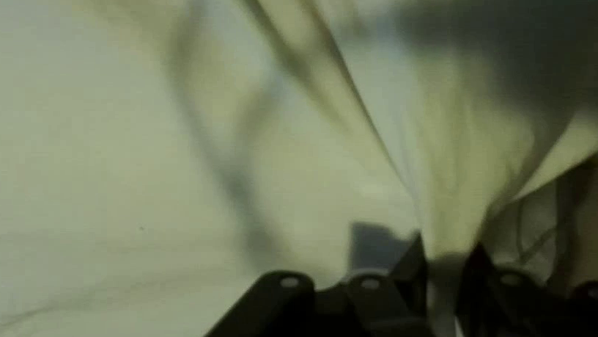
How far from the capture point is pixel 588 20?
0.405 ft

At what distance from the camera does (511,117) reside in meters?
0.125

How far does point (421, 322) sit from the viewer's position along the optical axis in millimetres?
101

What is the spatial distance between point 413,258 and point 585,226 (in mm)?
957

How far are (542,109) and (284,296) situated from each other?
0.075m

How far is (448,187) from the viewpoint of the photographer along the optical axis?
12.7cm

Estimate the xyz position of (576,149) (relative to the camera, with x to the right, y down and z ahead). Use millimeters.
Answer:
(69, -5, 128)

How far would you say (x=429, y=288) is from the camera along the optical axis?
128 millimetres

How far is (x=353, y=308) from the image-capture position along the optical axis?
11.3 centimetres

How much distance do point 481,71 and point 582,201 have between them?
0.944 m

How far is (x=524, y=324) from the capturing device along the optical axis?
0.328 ft

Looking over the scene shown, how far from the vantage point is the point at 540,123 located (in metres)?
0.126

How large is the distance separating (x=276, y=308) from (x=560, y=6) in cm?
9.4

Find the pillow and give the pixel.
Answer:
(92, 142)

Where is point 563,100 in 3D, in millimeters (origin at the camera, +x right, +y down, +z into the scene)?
(64, -16, 126)
